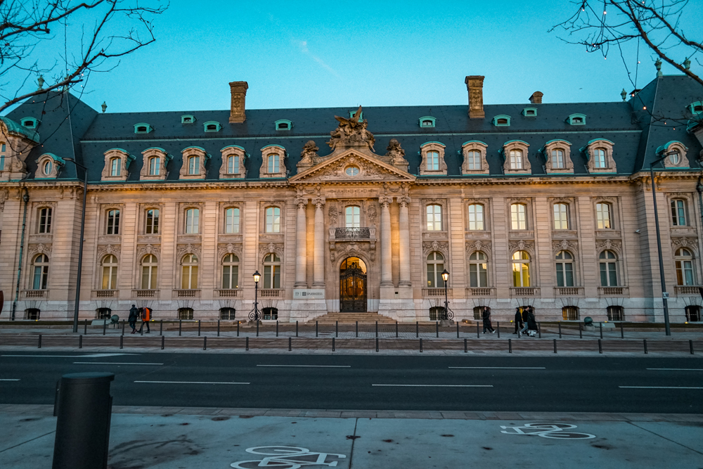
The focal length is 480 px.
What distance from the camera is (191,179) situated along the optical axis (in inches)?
1674

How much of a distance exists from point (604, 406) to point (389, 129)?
38977mm

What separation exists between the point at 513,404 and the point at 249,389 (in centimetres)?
656

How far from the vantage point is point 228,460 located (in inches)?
245

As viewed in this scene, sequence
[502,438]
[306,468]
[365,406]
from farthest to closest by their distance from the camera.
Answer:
[365,406]
[502,438]
[306,468]

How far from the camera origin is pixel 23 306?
40.7 m

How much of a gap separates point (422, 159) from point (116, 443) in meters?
38.1

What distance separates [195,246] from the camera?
42656mm

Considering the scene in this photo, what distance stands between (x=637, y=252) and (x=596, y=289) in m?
4.92

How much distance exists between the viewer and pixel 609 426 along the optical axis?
830 cm

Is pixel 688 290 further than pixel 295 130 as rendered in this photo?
No

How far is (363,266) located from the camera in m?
41.9

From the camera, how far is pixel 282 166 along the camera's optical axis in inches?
1674

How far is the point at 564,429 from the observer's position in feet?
26.5

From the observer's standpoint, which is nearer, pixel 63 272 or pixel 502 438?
pixel 502 438

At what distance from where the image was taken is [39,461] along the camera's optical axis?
6.17m

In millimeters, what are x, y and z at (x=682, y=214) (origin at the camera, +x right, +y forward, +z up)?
(28074, 40250, 1667)

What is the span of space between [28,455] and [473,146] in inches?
1580

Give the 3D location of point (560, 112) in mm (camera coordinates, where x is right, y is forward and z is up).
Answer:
(21056, 47844, 12315)

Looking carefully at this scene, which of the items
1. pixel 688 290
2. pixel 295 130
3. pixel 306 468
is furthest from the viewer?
pixel 295 130

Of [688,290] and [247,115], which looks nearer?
[688,290]

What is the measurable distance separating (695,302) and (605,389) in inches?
1318

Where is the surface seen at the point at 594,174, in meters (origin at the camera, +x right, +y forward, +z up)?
(20.91, 40.91, 5.20)
